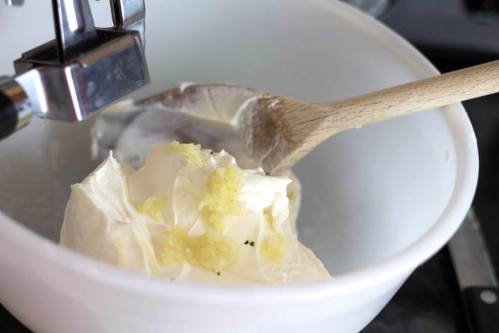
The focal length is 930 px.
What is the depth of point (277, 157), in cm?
48.5
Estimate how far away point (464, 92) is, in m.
0.43
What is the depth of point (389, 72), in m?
0.49
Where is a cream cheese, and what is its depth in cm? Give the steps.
Position in the image: (189, 220)
Opposite edges: (68, 201), (320, 261)
Size in the image = √((320 − 68)² + (261 − 201)²) = 259 px
Actual size ≈ 11.5 cm
Distance = focal length × actual size / size in the image = 930 × 11.5 / 259 = 41.3 cm
